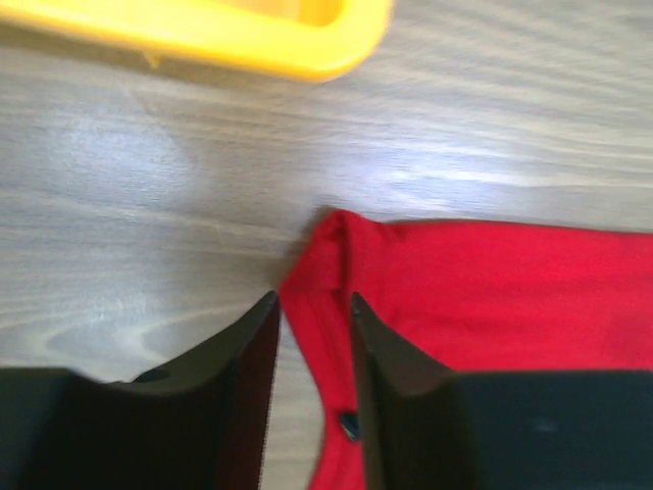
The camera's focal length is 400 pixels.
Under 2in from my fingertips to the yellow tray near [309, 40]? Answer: no
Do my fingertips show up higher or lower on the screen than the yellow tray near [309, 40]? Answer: lower
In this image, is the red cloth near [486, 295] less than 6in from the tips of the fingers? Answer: yes
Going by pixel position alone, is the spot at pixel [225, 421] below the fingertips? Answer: yes
